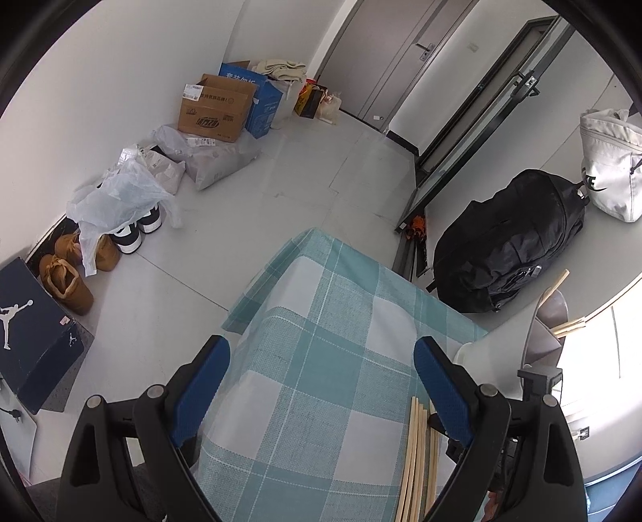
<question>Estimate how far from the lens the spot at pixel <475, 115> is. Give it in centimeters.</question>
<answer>125.5 cm</answer>
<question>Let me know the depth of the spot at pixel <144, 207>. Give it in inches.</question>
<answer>21.5 in</answer>
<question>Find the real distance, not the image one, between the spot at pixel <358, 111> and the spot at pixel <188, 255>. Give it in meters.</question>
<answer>2.162 m</answer>
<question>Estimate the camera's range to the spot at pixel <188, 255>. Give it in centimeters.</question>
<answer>66.7 cm</answer>
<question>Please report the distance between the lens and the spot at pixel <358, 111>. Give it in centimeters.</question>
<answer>200.3 cm</answer>
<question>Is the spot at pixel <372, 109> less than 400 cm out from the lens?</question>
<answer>yep</answer>
